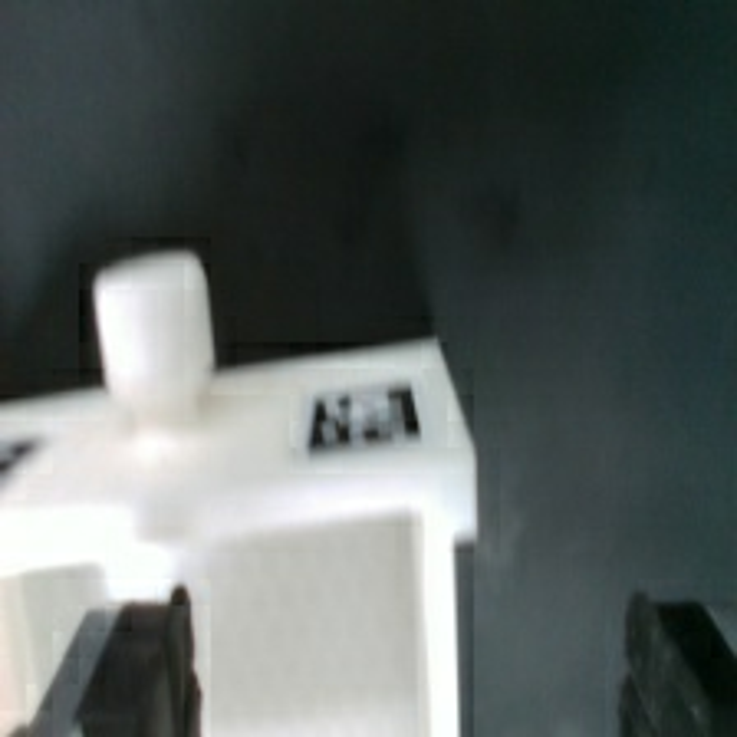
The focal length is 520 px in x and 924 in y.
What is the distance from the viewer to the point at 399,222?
12.4cm

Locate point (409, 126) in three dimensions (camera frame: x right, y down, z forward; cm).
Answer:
(0.8, -3.1, 12.1)

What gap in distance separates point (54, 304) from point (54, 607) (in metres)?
0.05

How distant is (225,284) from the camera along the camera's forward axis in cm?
12.6

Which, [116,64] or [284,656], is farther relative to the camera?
[284,656]

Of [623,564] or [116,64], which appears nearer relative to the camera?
[116,64]

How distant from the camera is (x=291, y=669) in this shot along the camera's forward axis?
0.468ft

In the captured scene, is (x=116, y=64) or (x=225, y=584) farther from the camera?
(x=225, y=584)

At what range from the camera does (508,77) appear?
120mm

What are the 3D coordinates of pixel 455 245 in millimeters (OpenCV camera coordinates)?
(20, -16, 125)

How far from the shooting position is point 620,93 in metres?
0.12

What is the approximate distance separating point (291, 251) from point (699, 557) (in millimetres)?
117

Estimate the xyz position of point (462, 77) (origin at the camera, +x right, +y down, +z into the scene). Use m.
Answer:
(0.020, -0.037, 0.120)

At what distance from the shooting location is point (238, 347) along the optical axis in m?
0.13

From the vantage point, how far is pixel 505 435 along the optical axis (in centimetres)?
13.3

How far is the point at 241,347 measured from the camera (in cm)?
12.8

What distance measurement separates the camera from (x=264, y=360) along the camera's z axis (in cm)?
12.9

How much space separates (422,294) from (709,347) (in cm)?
7.3

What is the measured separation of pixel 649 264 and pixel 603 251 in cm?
1.2

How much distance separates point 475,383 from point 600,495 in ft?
0.12
